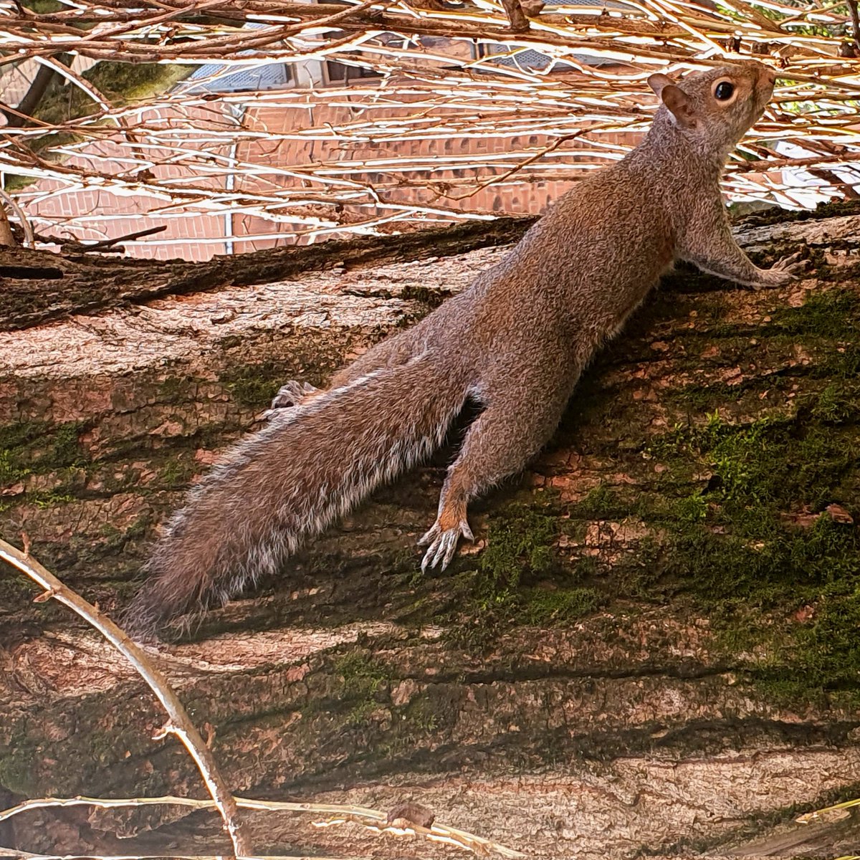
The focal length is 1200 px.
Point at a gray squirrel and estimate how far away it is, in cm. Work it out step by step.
Position in the image: (471, 360)
Edges: (130, 628), (770, 91)
Span in pixels = √((770 − 130)² + (628 − 91)²) = 835 px
Actual span ≈ 45.0 cm
Depth = focal length × actual span / span in pixels = 1200 × 45.0 / 835 = 64.7 cm
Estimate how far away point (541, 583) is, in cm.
57.3
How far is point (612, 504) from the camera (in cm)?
58.4
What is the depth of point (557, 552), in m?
0.576
